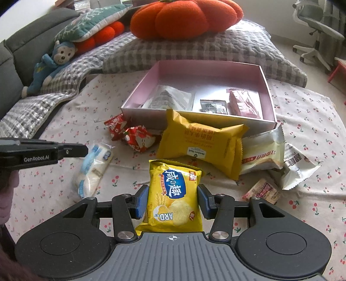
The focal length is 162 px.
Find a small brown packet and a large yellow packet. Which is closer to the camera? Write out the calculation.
Small brown packet: pixel (263, 191), depth ≈ 16.8 cm
Large yellow packet: pixel (201, 143), depth ≈ 20.0 cm
Comparison: 16.8 < 20.0
Closer to the camera: small brown packet
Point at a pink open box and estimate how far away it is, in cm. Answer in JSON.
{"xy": [265, 82], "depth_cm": 25.8}
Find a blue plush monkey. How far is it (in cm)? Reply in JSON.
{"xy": [54, 65], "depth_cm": 48.7}
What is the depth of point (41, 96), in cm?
41.9
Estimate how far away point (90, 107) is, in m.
0.379
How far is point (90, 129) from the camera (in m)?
0.327
